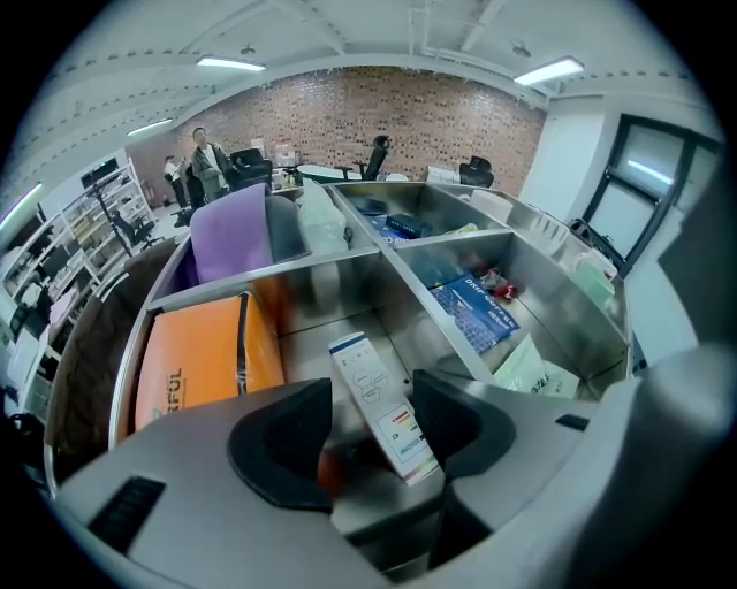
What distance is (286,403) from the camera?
0.058 m

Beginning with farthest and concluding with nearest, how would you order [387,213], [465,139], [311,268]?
[465,139] → [387,213] → [311,268]

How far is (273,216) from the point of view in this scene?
7.10 inches

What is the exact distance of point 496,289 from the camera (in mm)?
217

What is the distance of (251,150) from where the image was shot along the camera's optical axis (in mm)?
1225

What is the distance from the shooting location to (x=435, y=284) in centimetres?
21.6

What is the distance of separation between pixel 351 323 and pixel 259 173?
7.007 feet

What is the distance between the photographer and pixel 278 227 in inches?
7.18

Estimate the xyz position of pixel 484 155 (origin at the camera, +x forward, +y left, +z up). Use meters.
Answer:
(2.368, -2.009, 2.472)

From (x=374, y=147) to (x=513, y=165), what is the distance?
2741mm

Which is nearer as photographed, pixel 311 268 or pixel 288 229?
pixel 311 268

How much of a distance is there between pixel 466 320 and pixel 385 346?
0.095 metres

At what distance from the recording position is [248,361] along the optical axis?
81 mm

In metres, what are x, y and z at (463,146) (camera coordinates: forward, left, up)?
(2.356, -1.596, 2.579)

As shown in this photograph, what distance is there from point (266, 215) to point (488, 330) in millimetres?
283

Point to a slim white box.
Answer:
[380,403]

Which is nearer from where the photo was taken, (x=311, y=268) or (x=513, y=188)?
(x=311, y=268)

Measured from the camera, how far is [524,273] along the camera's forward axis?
204 mm
